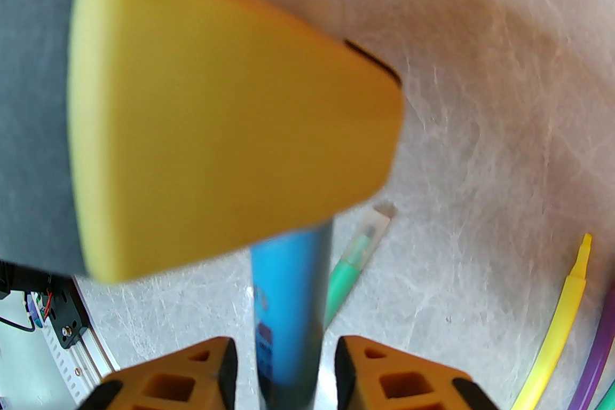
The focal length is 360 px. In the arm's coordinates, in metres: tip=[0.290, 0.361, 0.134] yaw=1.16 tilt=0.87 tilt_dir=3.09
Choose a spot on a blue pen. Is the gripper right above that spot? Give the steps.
Blue pen: pixel (290, 275)
Spot straight below the gripper: (284, 340)
Error right in the picture ≈ 0.008 m
Error up in the picture ≈ 0.019 m
Picture right, in the arm's axes = (cos(yaw), sin(yaw)) = (cos(1.16), sin(1.16)) = (0.399, 0.917)
Picture up, in the arm's axes = (-sin(yaw), cos(yaw)) = (-0.917, 0.399)
Move = error right · picture right + error up · picture up = 0.008 · (0.399, 0.917) + 0.019 · (-0.917, 0.399) = (-0.014, 0.015) m
Goal = tip + move = (0.290, 0.361) + (-0.014, 0.015) = (0.276, 0.376) m
Distance to move = √((-0.014)² + 0.015²) = 0.021 m
Lined up (within 0.02 m)? 0.021 ≥ 0.02, so no
